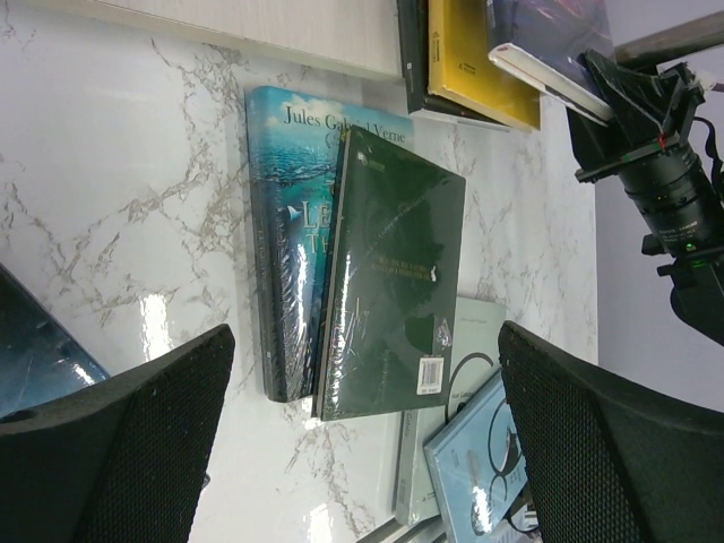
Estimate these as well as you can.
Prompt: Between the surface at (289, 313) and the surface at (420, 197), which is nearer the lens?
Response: the surface at (289, 313)

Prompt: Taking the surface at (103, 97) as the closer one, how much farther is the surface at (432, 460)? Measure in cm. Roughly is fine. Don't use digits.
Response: sixteen centimetres

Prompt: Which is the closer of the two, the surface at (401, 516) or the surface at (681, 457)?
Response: the surface at (681, 457)

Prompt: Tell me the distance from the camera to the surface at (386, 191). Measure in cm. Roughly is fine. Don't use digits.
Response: thirty-five centimetres

